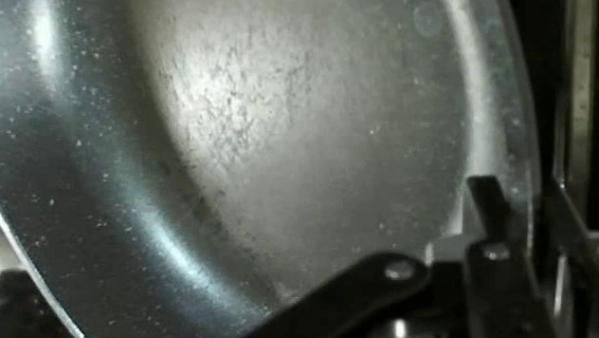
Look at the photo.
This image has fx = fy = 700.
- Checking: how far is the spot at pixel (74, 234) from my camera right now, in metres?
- Approximately 0.283 metres.
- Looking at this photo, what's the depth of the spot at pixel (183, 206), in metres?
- Approximately 0.284 metres.
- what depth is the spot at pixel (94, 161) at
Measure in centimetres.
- Approximately 28.9 centimetres.
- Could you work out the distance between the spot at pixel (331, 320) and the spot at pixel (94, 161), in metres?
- Approximately 0.202 metres.
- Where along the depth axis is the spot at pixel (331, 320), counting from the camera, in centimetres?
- Approximately 10.7 centimetres.
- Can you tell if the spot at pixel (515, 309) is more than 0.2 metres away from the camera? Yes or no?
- No.
